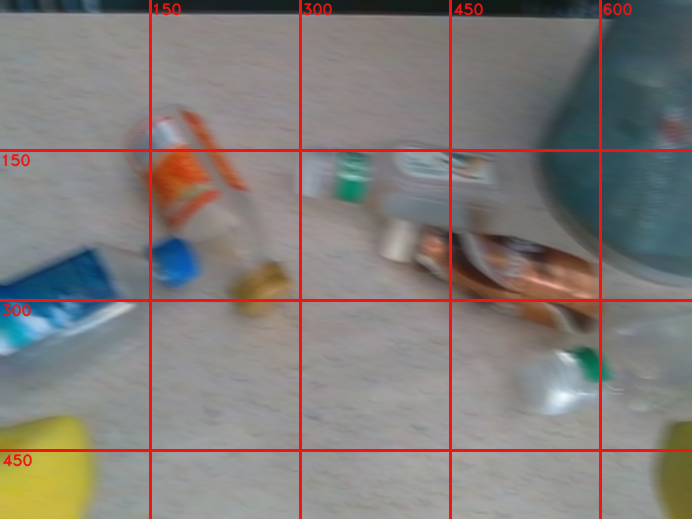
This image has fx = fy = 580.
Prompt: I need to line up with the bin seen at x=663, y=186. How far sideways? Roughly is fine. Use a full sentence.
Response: The horizontal offset in the image from the tool tip to the bin seen at x=663, y=186 is 219 millimeters to the right.

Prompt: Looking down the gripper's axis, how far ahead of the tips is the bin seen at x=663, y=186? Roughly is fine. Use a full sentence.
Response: In the gripper's forward direction, the gap from the tips to the bin seen at x=663, y=186 measures 345 millimeters.

